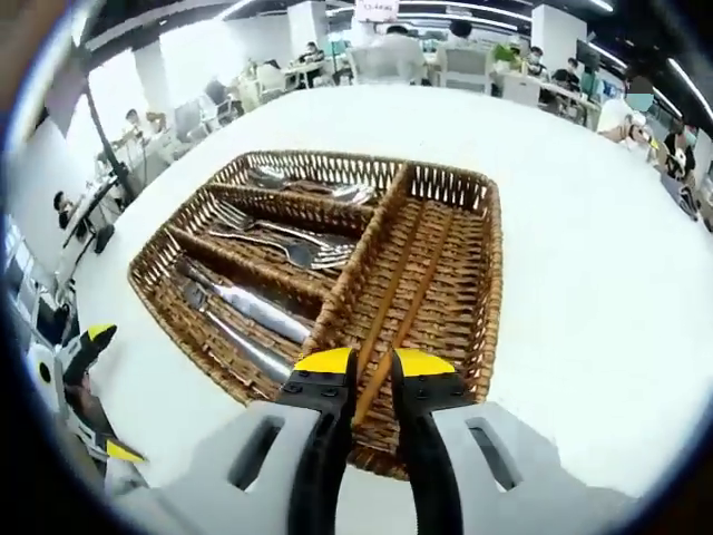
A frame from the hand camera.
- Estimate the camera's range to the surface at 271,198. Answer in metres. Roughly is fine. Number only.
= 0.23
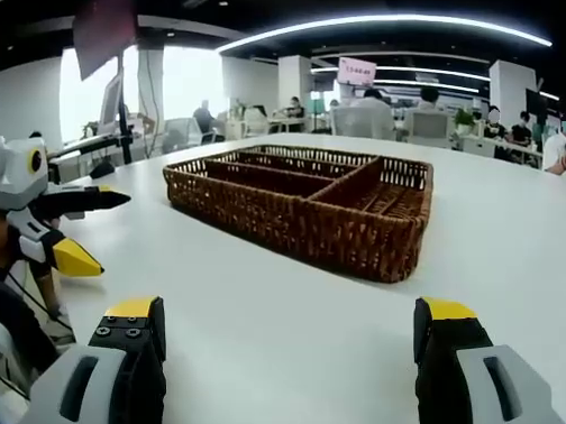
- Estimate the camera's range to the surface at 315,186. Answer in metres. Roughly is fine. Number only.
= 0.27
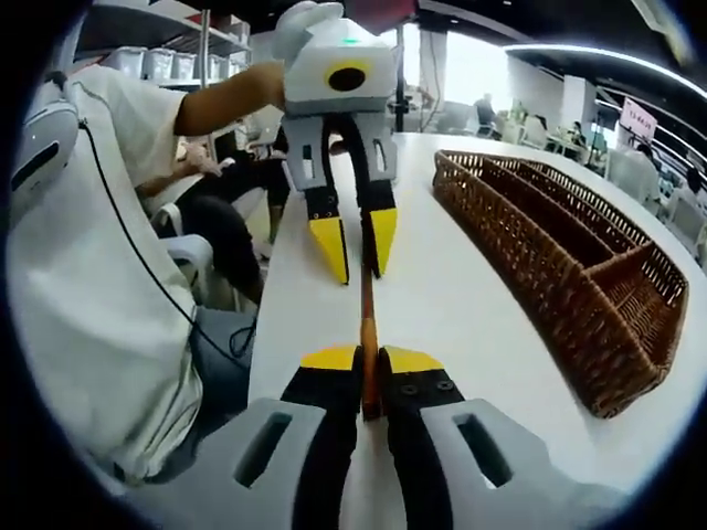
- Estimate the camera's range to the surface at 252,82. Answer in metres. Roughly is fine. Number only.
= 0.19
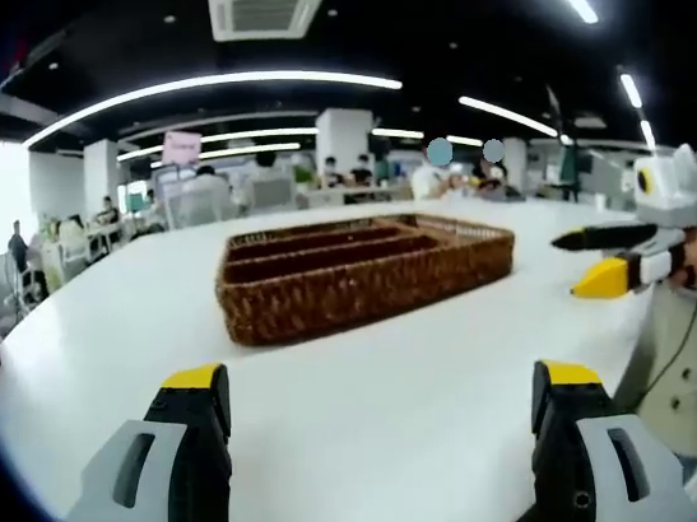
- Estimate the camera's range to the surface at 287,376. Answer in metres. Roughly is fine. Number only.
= 0.17
